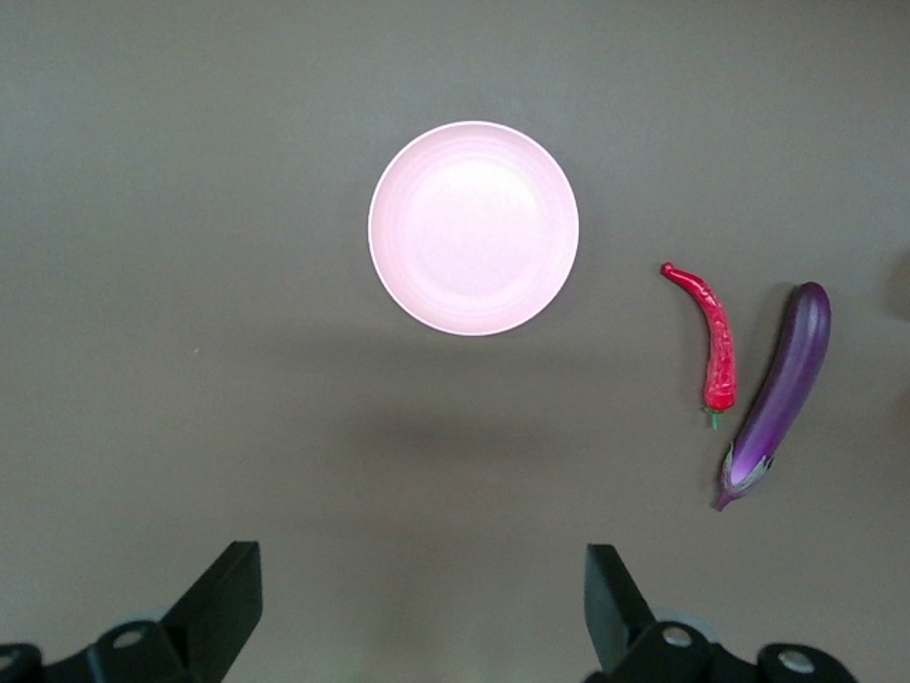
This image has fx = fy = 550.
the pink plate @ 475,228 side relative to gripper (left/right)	right
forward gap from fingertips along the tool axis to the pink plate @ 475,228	38 centimeters
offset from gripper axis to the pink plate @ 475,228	right: 3 centimeters / up: 14 centimeters
